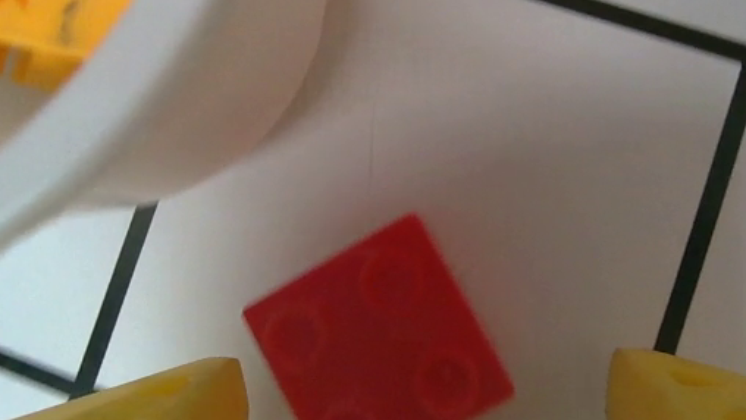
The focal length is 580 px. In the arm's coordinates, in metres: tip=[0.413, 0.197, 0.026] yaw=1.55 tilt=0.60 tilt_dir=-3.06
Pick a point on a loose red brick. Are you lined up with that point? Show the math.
Loose red brick: at (379, 348)
Going straight down, the gripper lands at: (423, 384)
Offset right in the picture ≈ -0.006 m
Offset up in the picture ≈ 0.008 m
Picture right, in the arm's axes = (cos(yaw), sin(yaw)) = (cos(1.55), sin(1.55)) = (0.021, 1.000)
Picture up, in the arm's axes = (-sin(yaw), cos(yaw)) = (-1.000, 0.021)
Move = offset right × picture right + offset up × picture up = -0.006 × (0.021, 1.000) + 0.008 × (-1.000, 0.021) = (-0.008, -0.006) m
Target = tip + move = (0.413, 0.197) + (-0.008, -0.006) = (0.405, 0.191) m
Distance to move = √((-0.008)² + (-0.006)²) = 0.010 m
Lined up (within 0.02 m)? 0.010 < 0.02, so yes
